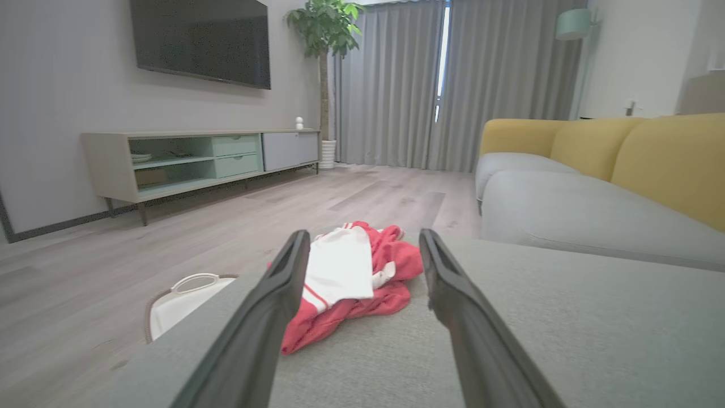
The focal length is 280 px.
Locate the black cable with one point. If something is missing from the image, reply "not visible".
not visible
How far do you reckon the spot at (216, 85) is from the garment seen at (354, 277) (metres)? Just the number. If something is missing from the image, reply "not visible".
2.46
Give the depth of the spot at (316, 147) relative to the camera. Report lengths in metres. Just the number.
3.05
